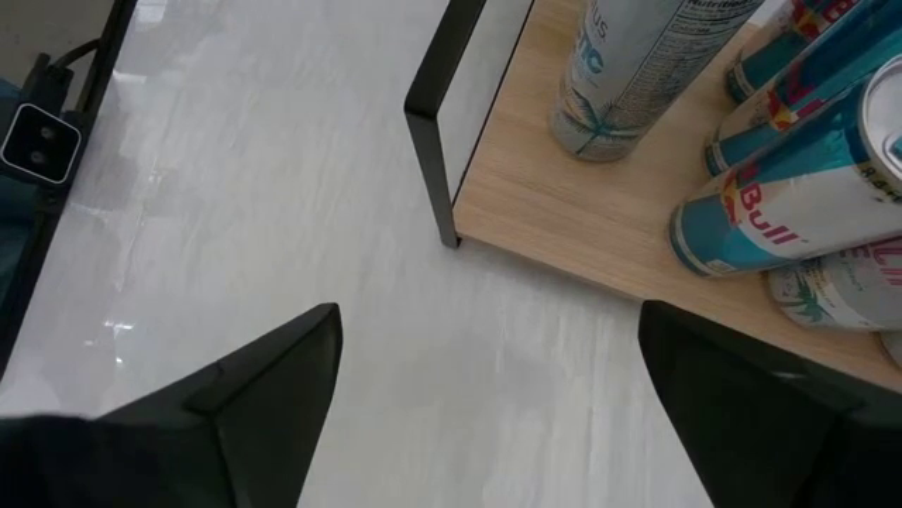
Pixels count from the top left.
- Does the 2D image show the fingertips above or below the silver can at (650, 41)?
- below
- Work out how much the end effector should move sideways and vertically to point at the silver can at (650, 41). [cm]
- 6.3 cm right, then 7.0 cm up
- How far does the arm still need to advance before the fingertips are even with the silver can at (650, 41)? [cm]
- around 8.8 cm
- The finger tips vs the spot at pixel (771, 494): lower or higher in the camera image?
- higher
